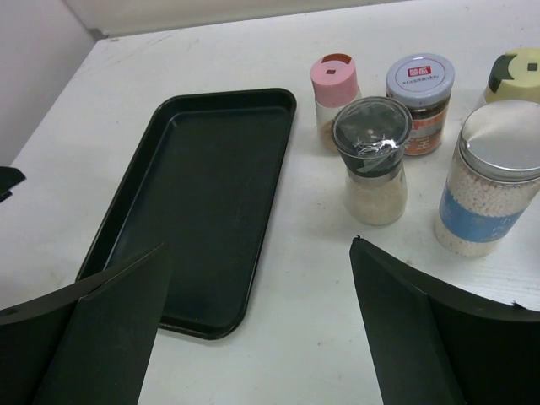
from the fingertips, is the pink-capped bottle at pixel (334, 80) under 400 mm away
True or false? -> True.
Is the black tray at pixel (196, 191) inside 440 mm of the manipulator's finger tips? True or false? -> True.
For the shiny silver cap at pixel (499, 137), what's the left/right correction for the gripper? -> Right by 149 mm.
Robot, how far forward along the gripper's axis is the shiny silver cap at pixel (499, 137) from your fingertips? -> 83 mm.
